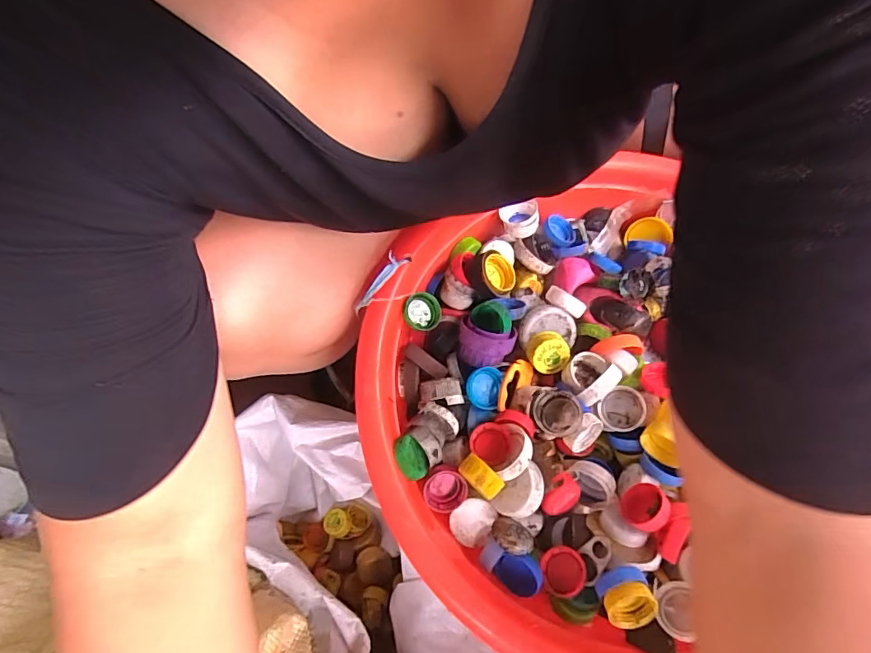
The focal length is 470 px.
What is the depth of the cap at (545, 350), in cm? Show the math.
Edge pixels: (525, 350), (570, 350)
Real size ≈ 3.5 cm
Apparent size = 570 - 525 = 45 px
Depth = focal length · real size / apparent size = 470 · 3.5 / 45 = 36.6 cm
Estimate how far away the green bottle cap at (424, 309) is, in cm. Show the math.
Edge pixels: (422, 292), (422, 331)
Real size ≈ 3.2 cm
Apparent size = 331 - 292 = 39 px
Depth = focal length · real size / apparent size = 470 · 3.2 / 39 = 38.6 cm
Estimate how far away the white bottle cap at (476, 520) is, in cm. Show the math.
Edge pixels: (485, 500), (459, 543)
Real size ≈ 3.5 cm
Apparent size = √((485 - 459)² + (543 - 500)²) = 50 px
Depth = focal length · real size / apparent size = 470 · 3.5 / 50 = 32.9 cm
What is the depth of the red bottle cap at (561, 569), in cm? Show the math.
Edge pixels: (563, 545), (563, 598)
Real size ≈ 3.5 cm
Apparent size = 598 - 545 = 53 px
Depth = focal length · real size / apparent size = 470 · 3.5 / 53 = 31.0 cm
